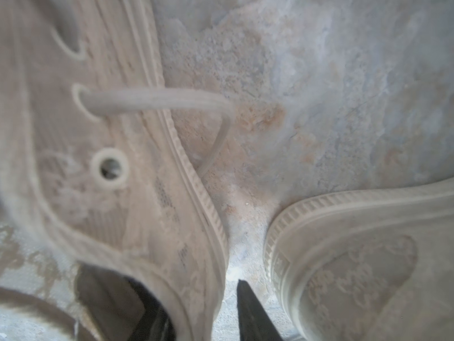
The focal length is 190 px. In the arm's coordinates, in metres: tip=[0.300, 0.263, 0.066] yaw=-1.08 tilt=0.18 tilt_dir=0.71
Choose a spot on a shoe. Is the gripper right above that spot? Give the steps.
Shoe: pixel (374, 263)
Spot straight below the gripper: (208, 232)
Gap right in the picture: about 0.074 m
Gap up in the picture: about 0.019 m (as if seen from straight overhead; perspective puts the point's pixel below the landing spot)
Picture right, in the arm's axes = (cos(yaw), sin(yaw)) = (cos(-1.08), sin(-1.08)) = (0.471, -0.882)
Picture up, in the arm's axes = (-sin(yaw), cos(yaw)) = (0.882, 0.471)
Move = gap right * picture right + gap up * picture up = 0.074 * (0.471, -0.882) + 0.019 * (0.882, 0.471) = (0.052, -0.056) m
New position = tip + move = (0.300, 0.263) + (0.052, -0.056) = (0.352, 0.207) m
Distance to move = sqrt(0.052^2 + (-0.056)^2) = 0.076 m
Lined up (within 0.02 m)? 0.076 >= 0.02, so no
